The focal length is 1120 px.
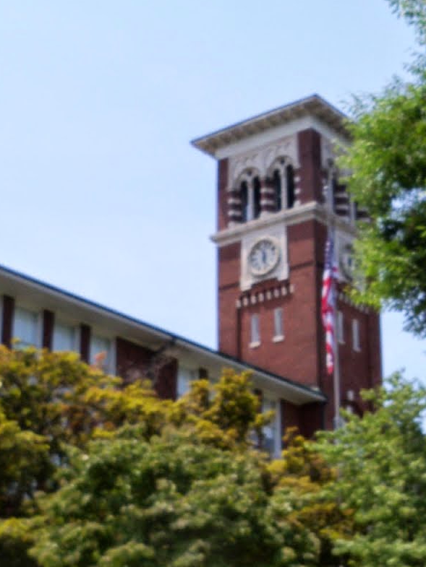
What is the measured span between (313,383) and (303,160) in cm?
1123

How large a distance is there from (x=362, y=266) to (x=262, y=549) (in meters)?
8.65

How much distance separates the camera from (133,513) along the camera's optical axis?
20.3 m

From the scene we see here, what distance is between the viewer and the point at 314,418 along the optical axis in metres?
47.0

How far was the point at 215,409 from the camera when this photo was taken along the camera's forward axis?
27786mm

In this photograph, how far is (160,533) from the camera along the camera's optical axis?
66.0 ft

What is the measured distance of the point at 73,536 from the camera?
20769 millimetres

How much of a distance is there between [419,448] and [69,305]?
13987 millimetres

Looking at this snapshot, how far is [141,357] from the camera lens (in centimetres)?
4099

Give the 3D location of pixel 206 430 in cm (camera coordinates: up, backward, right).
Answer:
(-345, -2616, -16)

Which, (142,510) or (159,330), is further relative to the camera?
(159,330)

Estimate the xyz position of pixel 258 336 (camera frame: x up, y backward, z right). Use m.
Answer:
(-2.44, -51.74, 2.11)

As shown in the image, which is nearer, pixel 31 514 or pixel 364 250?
pixel 364 250

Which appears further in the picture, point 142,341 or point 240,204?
point 240,204

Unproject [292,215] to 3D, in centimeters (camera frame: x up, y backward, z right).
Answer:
(314, -5232, 370)

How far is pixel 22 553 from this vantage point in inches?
938

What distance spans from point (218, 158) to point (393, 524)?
1313 inches

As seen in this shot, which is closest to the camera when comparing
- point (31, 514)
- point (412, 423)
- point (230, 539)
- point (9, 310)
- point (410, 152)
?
point (410, 152)

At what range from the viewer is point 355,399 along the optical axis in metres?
50.1

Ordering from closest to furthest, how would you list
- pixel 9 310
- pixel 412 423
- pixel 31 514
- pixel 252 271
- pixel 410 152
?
pixel 410 152 < pixel 31 514 < pixel 412 423 < pixel 9 310 < pixel 252 271

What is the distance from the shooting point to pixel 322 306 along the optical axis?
1587 inches

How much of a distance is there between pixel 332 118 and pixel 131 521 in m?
36.3

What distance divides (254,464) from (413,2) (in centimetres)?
1242
